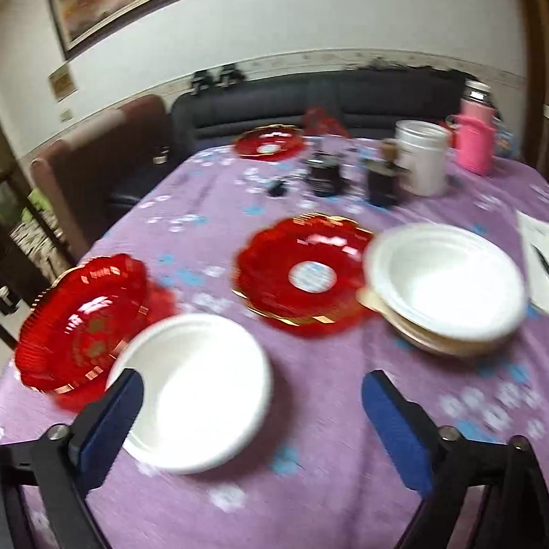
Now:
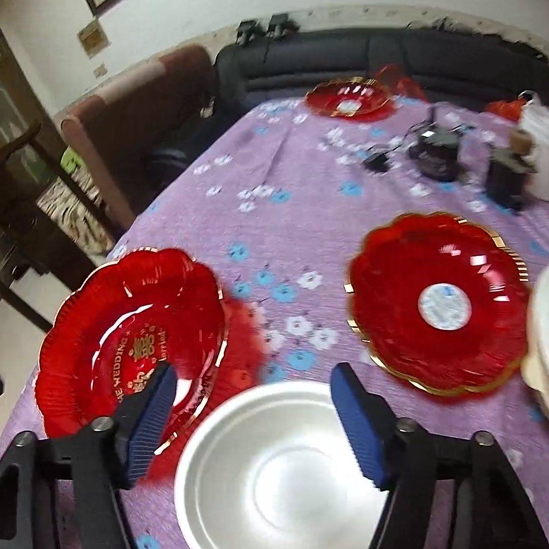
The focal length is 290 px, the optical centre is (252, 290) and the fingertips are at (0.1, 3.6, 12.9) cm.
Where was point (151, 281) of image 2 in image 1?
[104, 278]
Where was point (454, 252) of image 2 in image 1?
[321, 239]
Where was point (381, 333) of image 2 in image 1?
[260, 296]
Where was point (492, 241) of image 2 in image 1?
[353, 227]
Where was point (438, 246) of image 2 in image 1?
[308, 236]
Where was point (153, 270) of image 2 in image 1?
[106, 270]
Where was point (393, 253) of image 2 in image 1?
[272, 245]
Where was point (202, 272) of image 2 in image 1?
[136, 265]
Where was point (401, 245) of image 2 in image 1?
[278, 239]
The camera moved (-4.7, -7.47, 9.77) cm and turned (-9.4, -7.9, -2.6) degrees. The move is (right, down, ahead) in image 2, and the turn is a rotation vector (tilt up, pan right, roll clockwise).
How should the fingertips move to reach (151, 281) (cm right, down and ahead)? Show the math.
Same point in image 1: (104, 278)
Lens distortion: significant, but it mostly cancels in the depth
Corrected for the turn = (104, 278) rotated by (9.4, 7.9, 2.6) degrees = (151, 226)
Shift in y = 226 − 281 = -55 px
Pixels from centre = 226 − 290 = -64 px
Depth = (focal length × move down − pixels from centre × move ahead) ÷ shift = (290 × (-7.47) − (-64) × 9.77) ÷ (-55) = (-2166.3 − (-625.28)) ÷ (-55) = -1541.02 ÷ (-55) = 28.0 cm
Right of the camera ≈ -10.2 cm
Down from the camera ≈ -0.9 cm
Offset = (right, down, depth) − fingertips = (-10.2, -0.9, 28.0) − (0.1, 3.6, 12.9) = (-10.3, -4.5, 15.1) cm
Is that point where the fingertips would close? no
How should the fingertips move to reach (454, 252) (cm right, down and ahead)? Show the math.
Same point in image 1: (321, 239)
Lens distortion: too large to triangulate
Estimated depth ≈ 20.9 cm
Right of the camera ≈ 17.9 cm
Down from the camera ≈ -3.3 cm
Offset = (right, down, depth) − fingertips = (17.9, -3.3, 20.9) − (0.1, 3.6, 12.9) = (17.8, -6.9, 8.0) cm
Is that point where the fingertips would close? no
